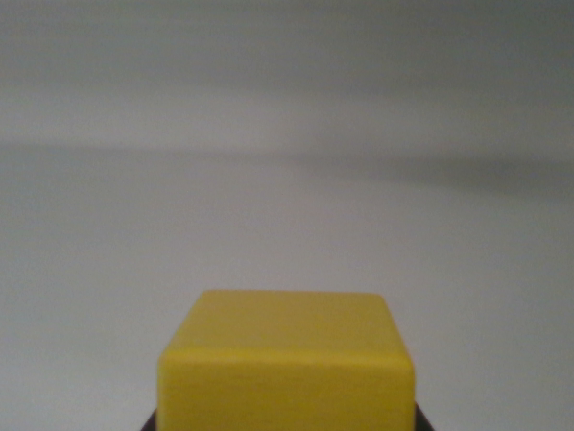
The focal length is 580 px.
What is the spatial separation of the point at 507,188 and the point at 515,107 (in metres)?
0.033

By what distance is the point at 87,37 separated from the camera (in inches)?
9.76

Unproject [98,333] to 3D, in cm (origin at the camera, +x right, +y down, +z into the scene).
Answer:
(-8.6, 5.4, 26.8)

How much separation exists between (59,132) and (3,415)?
13.6 cm

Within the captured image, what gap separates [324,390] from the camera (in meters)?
0.095

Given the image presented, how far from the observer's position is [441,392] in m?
0.257

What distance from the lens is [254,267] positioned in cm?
25.6

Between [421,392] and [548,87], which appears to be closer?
[548,87]

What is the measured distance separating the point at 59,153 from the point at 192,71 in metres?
0.068

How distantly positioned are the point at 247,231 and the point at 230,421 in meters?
0.161

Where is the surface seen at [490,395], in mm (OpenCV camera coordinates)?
(88, 78, 255)

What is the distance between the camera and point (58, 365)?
0.891 ft

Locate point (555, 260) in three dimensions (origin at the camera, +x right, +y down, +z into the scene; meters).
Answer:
(0.111, 0.019, 0.244)

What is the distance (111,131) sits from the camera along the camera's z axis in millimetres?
253

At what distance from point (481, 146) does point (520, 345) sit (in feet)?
0.283

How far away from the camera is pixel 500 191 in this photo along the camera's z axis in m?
0.242

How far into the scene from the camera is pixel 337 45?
0.784 feet

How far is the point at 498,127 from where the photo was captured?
0.238 m

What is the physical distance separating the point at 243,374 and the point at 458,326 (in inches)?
7.01
